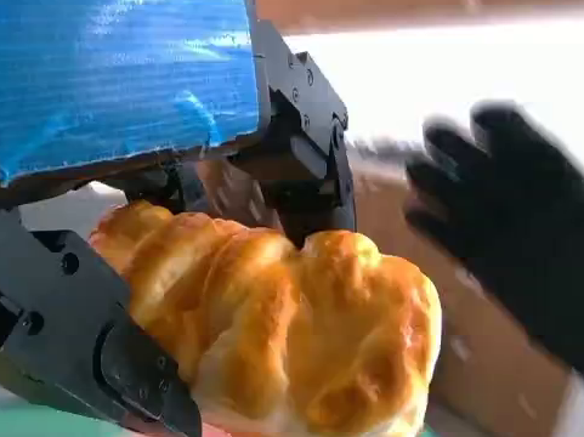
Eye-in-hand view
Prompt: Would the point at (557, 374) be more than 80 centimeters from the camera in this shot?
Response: yes

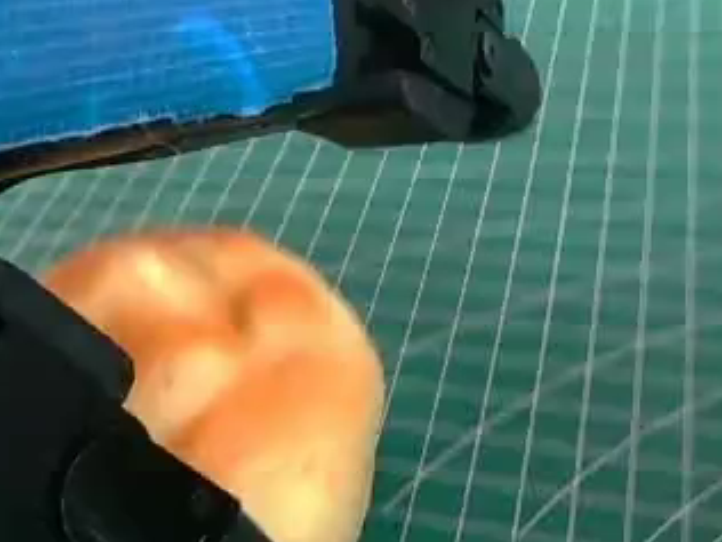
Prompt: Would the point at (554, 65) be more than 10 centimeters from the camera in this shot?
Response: yes

